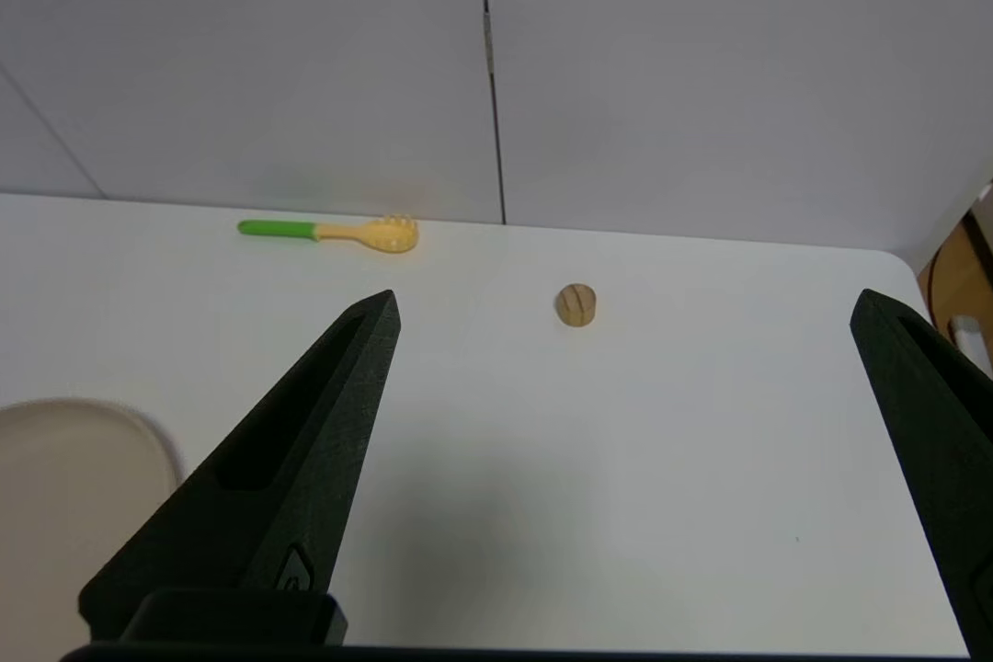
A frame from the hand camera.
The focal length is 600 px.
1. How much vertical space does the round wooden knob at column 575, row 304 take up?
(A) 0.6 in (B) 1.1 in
A
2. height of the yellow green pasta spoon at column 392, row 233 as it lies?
0.6 in
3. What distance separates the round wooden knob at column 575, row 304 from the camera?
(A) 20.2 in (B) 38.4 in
A
